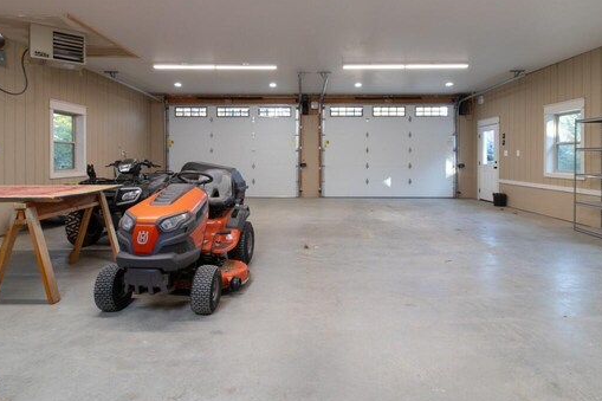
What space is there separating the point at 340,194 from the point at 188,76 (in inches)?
215

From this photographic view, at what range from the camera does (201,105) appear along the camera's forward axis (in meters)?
10.9

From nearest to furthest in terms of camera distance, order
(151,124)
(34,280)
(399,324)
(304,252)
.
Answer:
(399,324) → (34,280) → (304,252) → (151,124)

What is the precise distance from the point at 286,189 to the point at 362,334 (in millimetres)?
8745

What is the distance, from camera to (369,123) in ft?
35.8

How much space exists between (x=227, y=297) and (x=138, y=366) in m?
1.09

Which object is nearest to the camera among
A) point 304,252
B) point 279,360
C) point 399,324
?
point 279,360

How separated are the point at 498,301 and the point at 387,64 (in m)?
5.28

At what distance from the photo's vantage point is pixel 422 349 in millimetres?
2287

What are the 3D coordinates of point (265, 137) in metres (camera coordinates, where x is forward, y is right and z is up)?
(10.91, -1.07, 1.89)

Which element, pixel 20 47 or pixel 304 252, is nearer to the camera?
pixel 304 252

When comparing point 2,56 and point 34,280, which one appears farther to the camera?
point 2,56

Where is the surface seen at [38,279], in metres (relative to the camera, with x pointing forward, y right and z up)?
(3.48, -2.53, -0.76)

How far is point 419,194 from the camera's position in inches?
440

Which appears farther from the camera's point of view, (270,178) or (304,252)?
(270,178)

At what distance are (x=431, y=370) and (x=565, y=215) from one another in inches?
259

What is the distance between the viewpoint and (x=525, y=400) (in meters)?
1.82

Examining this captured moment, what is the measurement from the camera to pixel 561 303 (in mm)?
3057

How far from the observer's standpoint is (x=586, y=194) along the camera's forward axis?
256 inches

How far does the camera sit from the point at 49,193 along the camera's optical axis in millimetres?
3023

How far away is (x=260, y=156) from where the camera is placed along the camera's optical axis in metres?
11.0

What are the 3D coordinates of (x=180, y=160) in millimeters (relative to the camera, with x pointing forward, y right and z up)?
(10981, -3671, 1228)

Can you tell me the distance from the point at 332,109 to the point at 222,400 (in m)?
9.91
